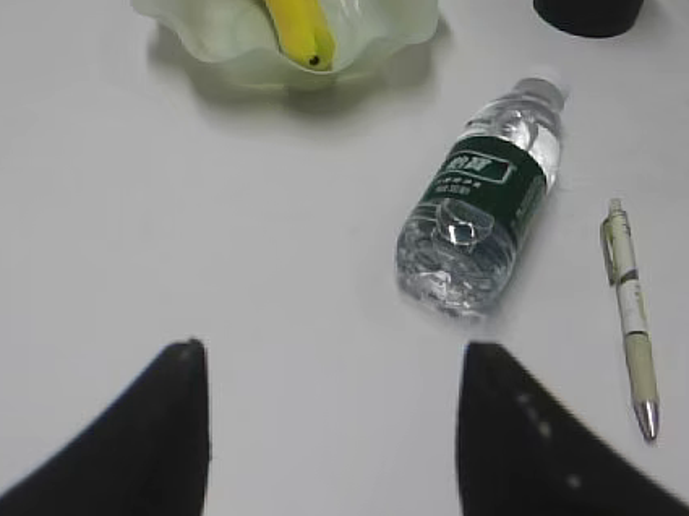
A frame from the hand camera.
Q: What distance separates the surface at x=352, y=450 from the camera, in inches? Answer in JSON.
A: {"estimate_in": 14.6}
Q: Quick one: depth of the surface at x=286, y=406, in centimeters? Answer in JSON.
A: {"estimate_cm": 38.1}
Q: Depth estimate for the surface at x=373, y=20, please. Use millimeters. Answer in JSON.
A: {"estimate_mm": 571}
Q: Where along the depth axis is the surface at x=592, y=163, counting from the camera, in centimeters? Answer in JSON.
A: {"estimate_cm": 49.6}
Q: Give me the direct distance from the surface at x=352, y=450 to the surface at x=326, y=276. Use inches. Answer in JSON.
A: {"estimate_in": 3.8}
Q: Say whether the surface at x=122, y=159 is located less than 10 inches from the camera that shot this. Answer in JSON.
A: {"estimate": false}
